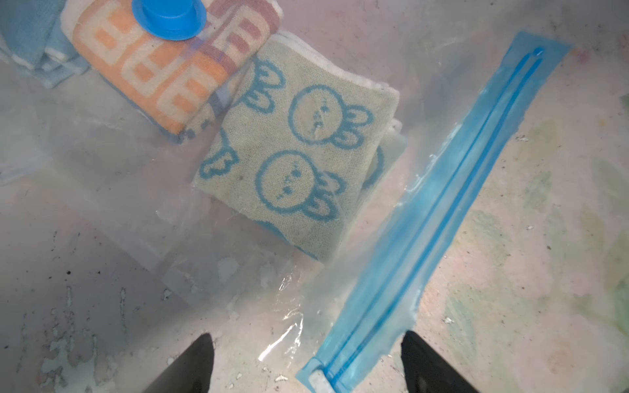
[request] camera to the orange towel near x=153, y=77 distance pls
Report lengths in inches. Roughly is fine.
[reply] 7 in.
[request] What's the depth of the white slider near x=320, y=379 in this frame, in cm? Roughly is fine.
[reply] 18 cm.
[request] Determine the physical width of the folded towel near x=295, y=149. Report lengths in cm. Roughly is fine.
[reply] roughly 14 cm
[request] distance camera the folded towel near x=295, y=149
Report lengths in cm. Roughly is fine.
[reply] Depth: 19 cm.
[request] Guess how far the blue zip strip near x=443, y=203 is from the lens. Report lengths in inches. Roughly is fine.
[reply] I'd say 8 in.
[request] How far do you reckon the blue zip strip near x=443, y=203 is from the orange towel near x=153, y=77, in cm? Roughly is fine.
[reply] 27 cm
